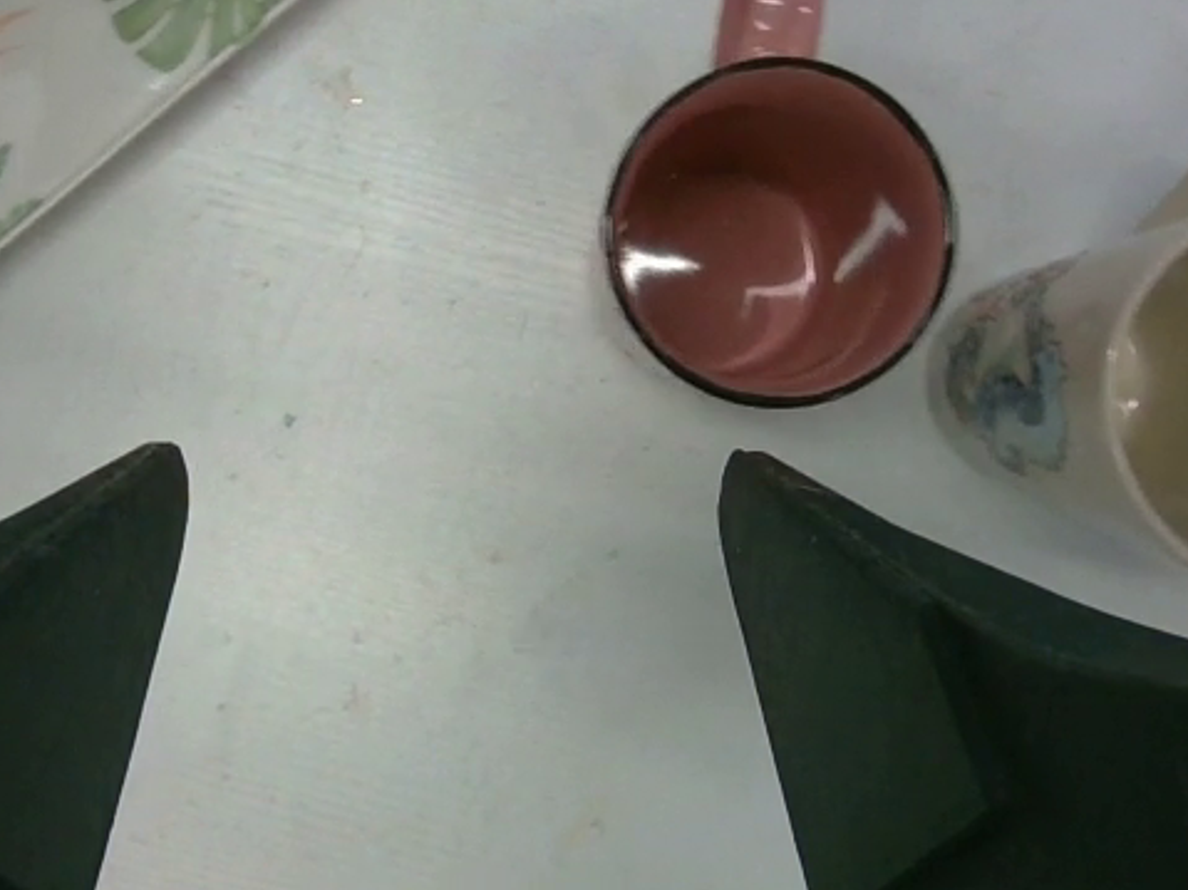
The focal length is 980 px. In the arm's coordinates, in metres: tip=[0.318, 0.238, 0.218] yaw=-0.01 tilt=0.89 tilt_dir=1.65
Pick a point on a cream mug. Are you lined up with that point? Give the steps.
Cream mug: at (1102, 378)
Where the gripper would land if it went straight down: (523, 406)
Error right in the picture ~ 0.138 m
Error up in the picture ~ 0.013 m
Picture right, in the arm's axes = (cos(yaw), sin(yaw)) = (cos(-0.01), sin(-0.01)) = (1.000, -0.010)
Picture up, in the arm's axes = (-sin(yaw), cos(yaw)) = (0.010, 1.000)
Move = error right * picture right + error up * picture up = 0.138 * (1.000, -0.010) + 0.013 * (0.010, 1.000) = (0.138, 0.012) m
Goal = tip + move = (0.318, 0.238) + (0.138, 0.012) = (0.456, 0.250) m
Distance to move = sqrt(0.138**2 + 0.012**2) = 0.139 m
Lined up (within 0.02 m)? 0.139 >= 0.02, so no
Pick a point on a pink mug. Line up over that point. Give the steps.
Pink mug: at (782, 211)
Where the gripper would land if it went straight down: (523, 406)
Error right in the picture ~ 0.091 m
Error up in the picture ~ 0.070 m
Picture right, in the arm's axes = (cos(yaw), sin(yaw)) = (cos(-0.01), sin(-0.01)) = (1.000, -0.010)
Picture up, in the arm's axes = (-sin(yaw), cos(yaw)) = (0.010, 1.000)
Move = error right * picture right + error up * picture up = 0.091 * (1.000, -0.010) + 0.070 * (0.010, 1.000) = (0.092, 0.069) m
Goal = tip + move = (0.318, 0.238) + (0.092, 0.069) = (0.410, 0.307) m
Distance to move = sqrt(0.092**2 + 0.069**2) = 0.115 m
Lined up to begin with (within 0.02 m)? 0.115 >= 0.02, so no
